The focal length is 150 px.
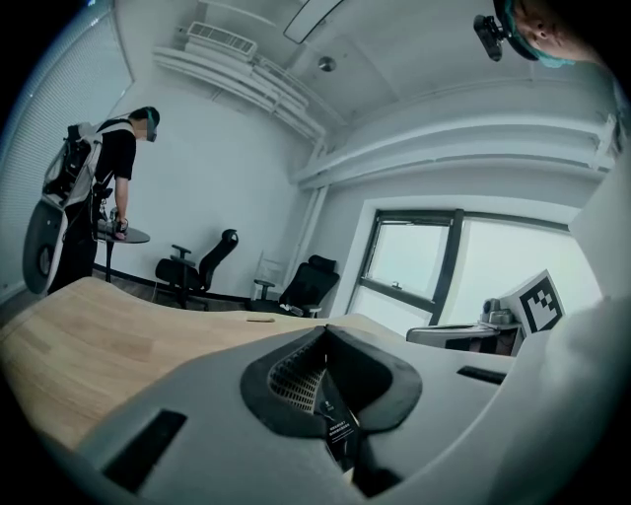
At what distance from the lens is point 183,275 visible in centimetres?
107.1

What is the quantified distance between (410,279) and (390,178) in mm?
1104

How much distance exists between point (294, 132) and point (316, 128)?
538 millimetres

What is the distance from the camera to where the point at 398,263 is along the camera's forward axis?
1.525 meters

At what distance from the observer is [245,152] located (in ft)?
5.700

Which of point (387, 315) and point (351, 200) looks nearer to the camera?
point (387, 315)

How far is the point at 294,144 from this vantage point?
84.13 inches

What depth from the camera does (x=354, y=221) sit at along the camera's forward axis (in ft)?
5.589

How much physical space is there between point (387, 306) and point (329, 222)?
4.248ft

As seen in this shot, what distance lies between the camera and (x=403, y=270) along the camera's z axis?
4.819 feet

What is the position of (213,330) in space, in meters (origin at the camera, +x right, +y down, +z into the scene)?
(-0.319, 0.232, 0.359)

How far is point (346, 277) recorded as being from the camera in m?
1.678

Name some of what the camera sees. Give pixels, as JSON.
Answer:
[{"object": "small label", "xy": [340, 429]}]

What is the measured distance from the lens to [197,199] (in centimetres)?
149.2

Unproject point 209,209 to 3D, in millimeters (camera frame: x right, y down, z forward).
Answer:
(-1416, -552, 1609)

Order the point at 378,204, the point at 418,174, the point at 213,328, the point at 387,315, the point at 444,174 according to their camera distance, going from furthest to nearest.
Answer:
1. the point at 378,204
2. the point at 387,315
3. the point at 418,174
4. the point at 444,174
5. the point at 213,328

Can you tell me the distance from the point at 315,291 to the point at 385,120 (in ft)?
7.550

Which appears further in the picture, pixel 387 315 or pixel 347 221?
pixel 347 221
